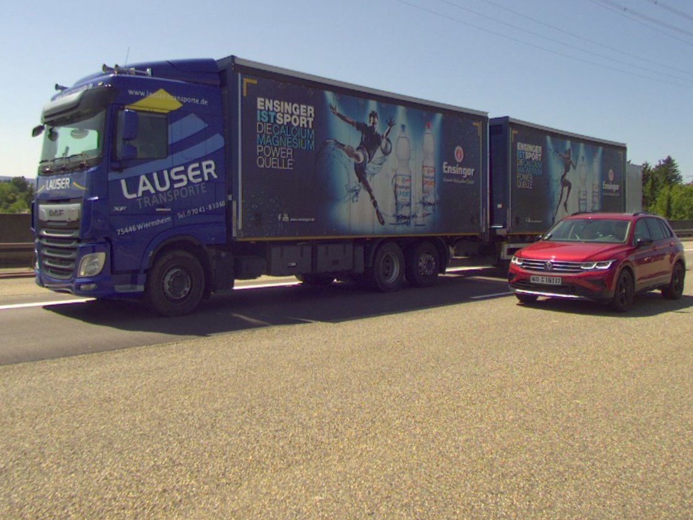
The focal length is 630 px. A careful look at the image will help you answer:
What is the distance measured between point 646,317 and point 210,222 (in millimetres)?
6803

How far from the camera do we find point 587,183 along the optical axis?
19203 mm

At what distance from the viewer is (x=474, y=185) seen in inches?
588

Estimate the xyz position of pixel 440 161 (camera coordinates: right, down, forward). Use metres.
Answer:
(2.04, -2.08, 13.89)

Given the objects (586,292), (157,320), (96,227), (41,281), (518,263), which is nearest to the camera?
(96,227)

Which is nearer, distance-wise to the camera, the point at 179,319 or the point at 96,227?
the point at 96,227

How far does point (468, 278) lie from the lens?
52.0 feet

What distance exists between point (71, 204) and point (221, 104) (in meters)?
2.76

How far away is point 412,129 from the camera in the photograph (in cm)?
1307

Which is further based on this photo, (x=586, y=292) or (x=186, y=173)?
(x=586, y=292)

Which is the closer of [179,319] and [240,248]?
[179,319]

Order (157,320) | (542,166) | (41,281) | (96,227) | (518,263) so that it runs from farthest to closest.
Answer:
(542,166) → (518,263) → (41,281) → (157,320) → (96,227)

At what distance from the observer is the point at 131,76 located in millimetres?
8464

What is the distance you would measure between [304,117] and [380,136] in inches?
81.2

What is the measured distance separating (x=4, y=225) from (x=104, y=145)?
846cm

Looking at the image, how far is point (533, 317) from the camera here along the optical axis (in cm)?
985

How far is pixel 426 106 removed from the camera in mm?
13502

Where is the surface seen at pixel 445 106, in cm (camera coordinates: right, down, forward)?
(214, -324, 1385)

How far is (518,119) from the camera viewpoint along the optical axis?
53.4 feet

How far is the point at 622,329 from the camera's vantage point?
29.9 feet

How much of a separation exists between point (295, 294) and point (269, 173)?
8.62 ft

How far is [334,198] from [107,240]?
449 cm

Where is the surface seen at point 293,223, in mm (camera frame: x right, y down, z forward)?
(-922, -602, 10721)
